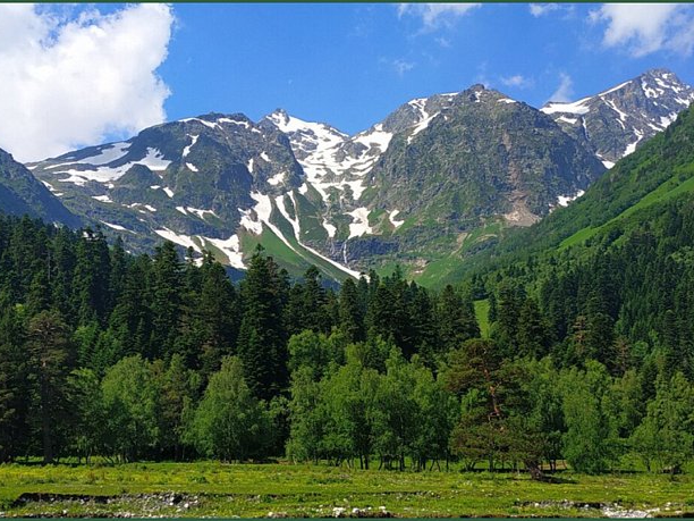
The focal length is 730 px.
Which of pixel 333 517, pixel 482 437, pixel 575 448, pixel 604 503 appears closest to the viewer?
pixel 333 517

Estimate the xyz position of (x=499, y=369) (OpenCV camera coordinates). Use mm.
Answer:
(13834, 9878, 66939)

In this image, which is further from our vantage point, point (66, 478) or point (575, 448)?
point (575, 448)

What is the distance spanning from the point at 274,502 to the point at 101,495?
995 centimetres

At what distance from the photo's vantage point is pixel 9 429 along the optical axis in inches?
2846

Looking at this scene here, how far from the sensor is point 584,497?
157 feet

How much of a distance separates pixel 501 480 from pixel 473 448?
354 centimetres

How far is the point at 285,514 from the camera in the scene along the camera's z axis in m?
38.6

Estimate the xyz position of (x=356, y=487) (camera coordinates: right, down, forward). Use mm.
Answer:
(677, 15894, 51495)

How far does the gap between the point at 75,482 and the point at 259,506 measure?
16242mm

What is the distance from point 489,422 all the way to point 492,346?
6770 millimetres

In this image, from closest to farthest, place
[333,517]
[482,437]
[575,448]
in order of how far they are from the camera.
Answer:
[333,517] → [482,437] → [575,448]

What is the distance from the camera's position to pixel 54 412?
2862 inches

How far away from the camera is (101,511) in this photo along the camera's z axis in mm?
38851

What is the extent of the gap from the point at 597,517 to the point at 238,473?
32.8 meters

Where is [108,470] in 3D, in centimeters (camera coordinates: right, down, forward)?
(-2175, 1912, 6648)

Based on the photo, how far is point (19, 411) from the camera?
7225 cm

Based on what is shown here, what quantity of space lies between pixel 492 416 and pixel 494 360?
4.96m

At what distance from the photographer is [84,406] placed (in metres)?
78.0

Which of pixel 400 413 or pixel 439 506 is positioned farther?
pixel 400 413

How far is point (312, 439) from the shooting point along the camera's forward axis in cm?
7956

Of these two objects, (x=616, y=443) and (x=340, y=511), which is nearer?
(x=340, y=511)

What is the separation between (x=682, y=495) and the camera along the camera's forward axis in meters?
51.1
